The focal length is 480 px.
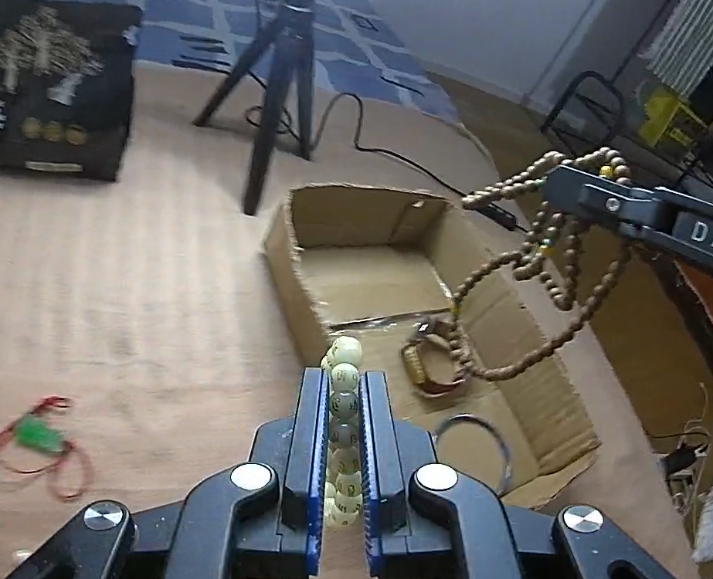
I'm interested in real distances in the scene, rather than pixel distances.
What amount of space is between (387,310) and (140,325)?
0.190m

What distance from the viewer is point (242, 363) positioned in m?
0.305

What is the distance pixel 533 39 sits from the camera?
1.795m

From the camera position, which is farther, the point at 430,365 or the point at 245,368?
the point at 430,365

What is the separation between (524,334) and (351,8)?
3.139 feet

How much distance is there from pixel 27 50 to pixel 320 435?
0.349 m

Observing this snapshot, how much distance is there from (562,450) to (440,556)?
1.006 feet

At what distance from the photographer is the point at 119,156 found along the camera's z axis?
1.108 feet

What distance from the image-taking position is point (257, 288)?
350 mm

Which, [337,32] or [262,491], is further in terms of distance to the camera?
[337,32]

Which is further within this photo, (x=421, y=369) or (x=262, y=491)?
(x=421, y=369)

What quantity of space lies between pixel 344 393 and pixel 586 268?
1384 mm

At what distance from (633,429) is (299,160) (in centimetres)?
46.0

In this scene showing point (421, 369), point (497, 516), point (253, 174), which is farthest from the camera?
point (253, 174)

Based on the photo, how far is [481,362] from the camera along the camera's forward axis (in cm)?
39.2

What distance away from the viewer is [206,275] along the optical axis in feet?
1.109

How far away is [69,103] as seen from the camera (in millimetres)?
291

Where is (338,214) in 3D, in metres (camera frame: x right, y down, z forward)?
(-0.014, -0.060, 0.378)

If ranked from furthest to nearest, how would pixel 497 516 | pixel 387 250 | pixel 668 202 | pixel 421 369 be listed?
1. pixel 387 250
2. pixel 421 369
3. pixel 668 202
4. pixel 497 516

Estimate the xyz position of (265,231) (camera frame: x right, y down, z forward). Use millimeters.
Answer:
(-76, -48, 392)

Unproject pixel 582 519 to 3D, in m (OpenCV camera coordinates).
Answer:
(0.036, 0.037, 0.064)

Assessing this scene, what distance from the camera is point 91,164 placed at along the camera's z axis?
0.332 meters

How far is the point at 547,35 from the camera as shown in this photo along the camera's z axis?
179.0 centimetres
